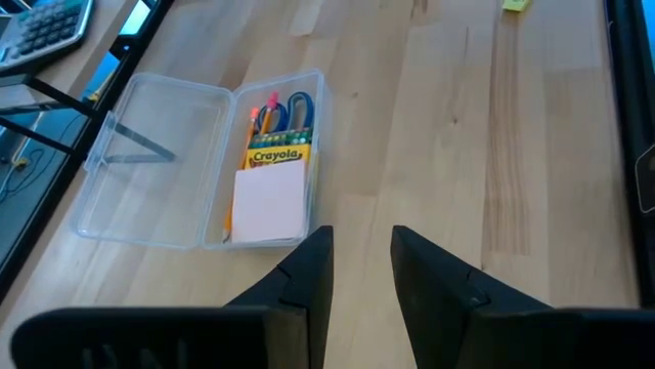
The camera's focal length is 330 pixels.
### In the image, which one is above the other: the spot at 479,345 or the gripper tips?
The gripper tips appear above the spot at 479,345 in the image.

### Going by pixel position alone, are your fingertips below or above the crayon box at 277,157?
The fingertips appear below the crayon box at 277,157 in the image.

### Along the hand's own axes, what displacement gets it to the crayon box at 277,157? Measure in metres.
Move the gripper 0.066m to the left, 0.032m down and 0.239m forward.

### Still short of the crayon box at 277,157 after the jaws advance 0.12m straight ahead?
yes

